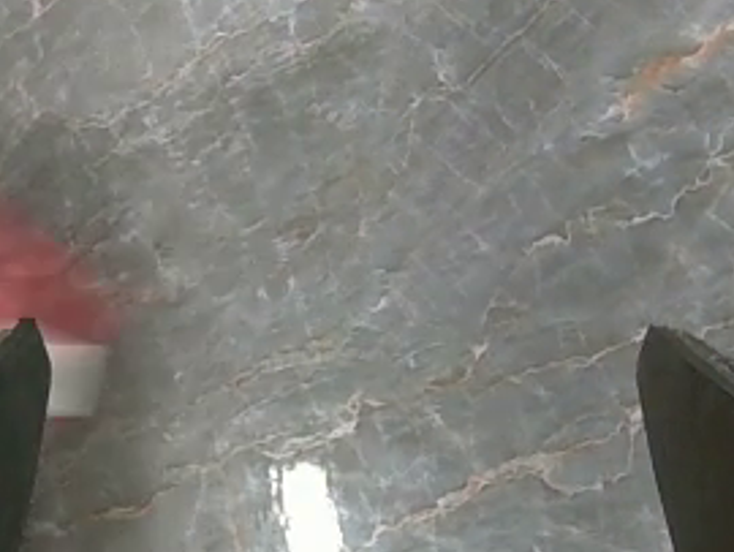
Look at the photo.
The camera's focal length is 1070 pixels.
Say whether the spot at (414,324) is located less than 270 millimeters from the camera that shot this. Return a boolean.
false
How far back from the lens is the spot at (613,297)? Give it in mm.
349 millimeters
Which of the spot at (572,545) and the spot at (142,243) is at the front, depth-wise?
the spot at (572,545)
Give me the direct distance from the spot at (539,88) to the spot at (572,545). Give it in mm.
152 millimeters
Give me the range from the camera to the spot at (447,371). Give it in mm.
363 millimeters
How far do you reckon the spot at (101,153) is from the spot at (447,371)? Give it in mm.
162 millimeters
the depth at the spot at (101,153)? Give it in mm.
414 millimeters
